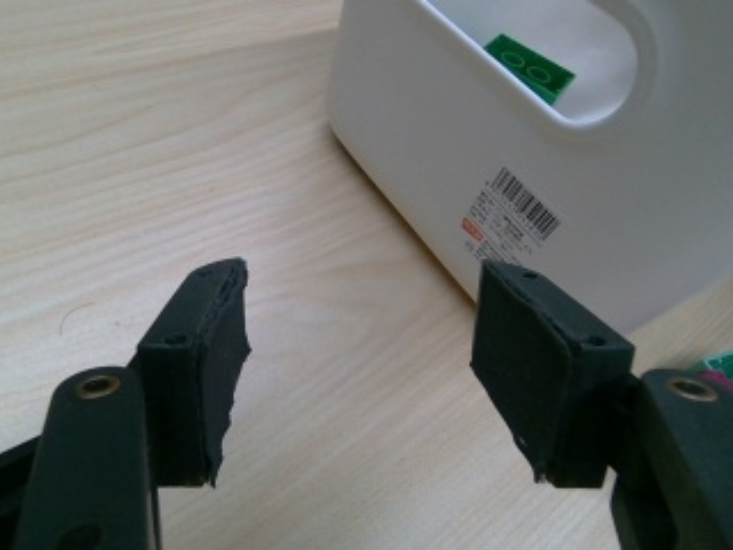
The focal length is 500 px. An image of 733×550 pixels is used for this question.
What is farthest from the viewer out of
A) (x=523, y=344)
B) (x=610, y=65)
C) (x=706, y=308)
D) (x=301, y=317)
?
(x=610, y=65)

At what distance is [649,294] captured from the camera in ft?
0.49

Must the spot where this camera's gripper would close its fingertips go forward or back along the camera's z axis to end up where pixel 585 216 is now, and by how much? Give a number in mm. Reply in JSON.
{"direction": "forward", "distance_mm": 28}

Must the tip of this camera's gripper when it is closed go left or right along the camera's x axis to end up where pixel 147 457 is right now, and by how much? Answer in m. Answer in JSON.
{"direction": "left", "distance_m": 0.025}

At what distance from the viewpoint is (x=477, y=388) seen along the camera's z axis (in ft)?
0.60

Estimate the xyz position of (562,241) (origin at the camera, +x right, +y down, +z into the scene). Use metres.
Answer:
(0.057, -0.010, 0.151)

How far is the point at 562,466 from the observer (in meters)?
0.08

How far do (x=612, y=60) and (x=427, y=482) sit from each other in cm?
30.5

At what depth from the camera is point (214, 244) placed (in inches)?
7.39

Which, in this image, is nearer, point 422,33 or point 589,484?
point 589,484

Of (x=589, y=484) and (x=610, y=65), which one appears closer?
(x=589, y=484)

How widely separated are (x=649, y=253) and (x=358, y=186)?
124 millimetres

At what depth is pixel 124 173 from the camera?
0.20 metres

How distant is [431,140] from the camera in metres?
0.18

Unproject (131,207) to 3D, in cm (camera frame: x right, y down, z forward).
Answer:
(-9.3, -2.7, 18.7)

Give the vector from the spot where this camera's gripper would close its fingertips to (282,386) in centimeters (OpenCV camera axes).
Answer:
(-2.8, 3.0, 5.0)

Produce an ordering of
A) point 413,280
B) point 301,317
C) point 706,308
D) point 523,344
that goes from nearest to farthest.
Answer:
point 523,344, point 301,317, point 413,280, point 706,308

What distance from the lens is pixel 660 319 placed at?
232mm

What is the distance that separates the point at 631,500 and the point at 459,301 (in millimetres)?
135

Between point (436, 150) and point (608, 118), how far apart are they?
61mm

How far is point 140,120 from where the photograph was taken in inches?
8.47

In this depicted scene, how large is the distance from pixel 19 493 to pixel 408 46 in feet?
0.53

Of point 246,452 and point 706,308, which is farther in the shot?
point 706,308

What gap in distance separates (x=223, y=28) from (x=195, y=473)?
26.5cm

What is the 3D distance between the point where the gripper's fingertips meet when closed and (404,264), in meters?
0.10

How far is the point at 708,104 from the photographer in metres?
0.11

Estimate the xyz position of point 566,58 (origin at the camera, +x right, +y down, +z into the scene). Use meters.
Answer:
(0.123, -0.134, 0.318)
